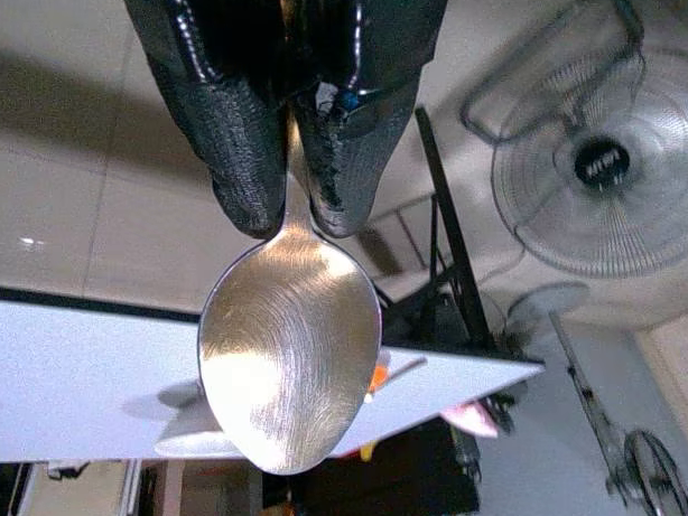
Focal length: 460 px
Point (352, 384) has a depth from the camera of 12.1 cm.
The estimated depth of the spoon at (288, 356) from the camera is 11.3 cm.
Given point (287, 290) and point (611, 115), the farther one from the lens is point (611, 115).
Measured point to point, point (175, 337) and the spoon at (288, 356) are 40.3 cm apart.
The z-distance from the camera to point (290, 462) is 11.9 cm.
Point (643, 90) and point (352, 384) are 92.6 cm apart.
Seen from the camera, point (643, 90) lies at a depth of 80.6 cm.
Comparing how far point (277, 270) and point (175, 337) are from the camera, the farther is point (175, 337).
